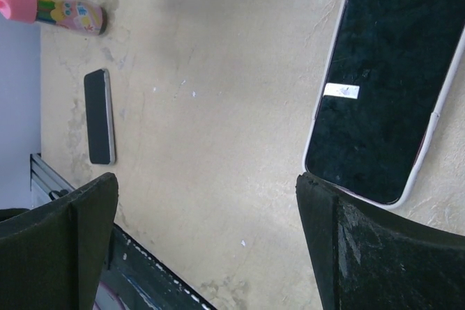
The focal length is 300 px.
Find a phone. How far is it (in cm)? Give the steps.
Location: (405, 24)
Endpoints: (329, 53), (446, 96)
Size in the image = √((446 - 329)² + (96 - 53)²) = 125 px
Physical size ≈ 7.6 cm
Depth = focal length · physical size / size in the image = 300 · 7.6 / 125 = 18.2 cm
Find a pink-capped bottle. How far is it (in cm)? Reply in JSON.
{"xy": [74, 14], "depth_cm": 40.5}
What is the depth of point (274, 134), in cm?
26.8
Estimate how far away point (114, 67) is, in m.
0.44
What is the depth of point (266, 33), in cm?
26.2
